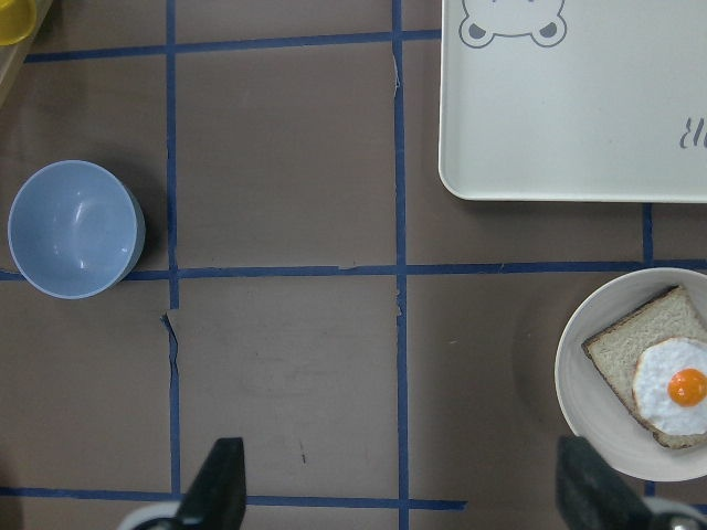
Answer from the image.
Operator: If a left-to-right scan line sweeps across the photo, does it pass the gripper before or after the bread at pixel x=668, y=315?
Robot: Before
Operator: If the camera wanted to lean toward the plate at pixel x=594, y=414, which way would it lean, left or right?
Robot: Right
Operator: Is the strip of image to the left of the plate at pixel x=594, y=414 wider than the strip to its right?
Robot: Yes
